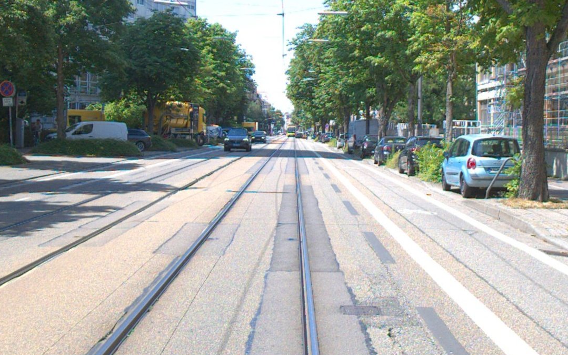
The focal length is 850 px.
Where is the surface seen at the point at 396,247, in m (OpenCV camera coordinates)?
(1.54, 0.92, 11.65)

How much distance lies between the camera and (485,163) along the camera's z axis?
70.7ft

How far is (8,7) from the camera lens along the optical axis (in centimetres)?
3056

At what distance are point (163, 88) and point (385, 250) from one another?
5983cm

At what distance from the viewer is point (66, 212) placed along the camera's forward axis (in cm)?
1590

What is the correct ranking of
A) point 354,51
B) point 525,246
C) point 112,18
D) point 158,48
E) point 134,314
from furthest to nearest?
point 158,48 > point 354,51 > point 112,18 > point 525,246 > point 134,314

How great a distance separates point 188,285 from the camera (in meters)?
8.67

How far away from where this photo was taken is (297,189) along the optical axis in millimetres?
22851

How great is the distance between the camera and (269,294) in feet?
26.7

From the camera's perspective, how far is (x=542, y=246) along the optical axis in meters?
12.5

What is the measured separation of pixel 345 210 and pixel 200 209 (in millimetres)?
2824

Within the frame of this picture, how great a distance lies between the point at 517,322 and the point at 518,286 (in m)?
1.94

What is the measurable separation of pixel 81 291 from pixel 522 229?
9405 mm

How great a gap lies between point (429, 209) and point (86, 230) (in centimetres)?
776

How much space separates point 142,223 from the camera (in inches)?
556

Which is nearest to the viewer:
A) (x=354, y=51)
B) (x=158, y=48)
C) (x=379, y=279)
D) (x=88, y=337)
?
(x=88, y=337)

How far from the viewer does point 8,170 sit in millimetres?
30789

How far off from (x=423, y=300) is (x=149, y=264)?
3387 millimetres

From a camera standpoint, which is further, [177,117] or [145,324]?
[177,117]

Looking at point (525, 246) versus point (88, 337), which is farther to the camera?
point (525, 246)

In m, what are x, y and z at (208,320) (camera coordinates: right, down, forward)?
(-0.62, 1.10, 7.02)

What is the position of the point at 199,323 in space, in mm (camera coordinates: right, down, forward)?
(-675, 1118, 6955)
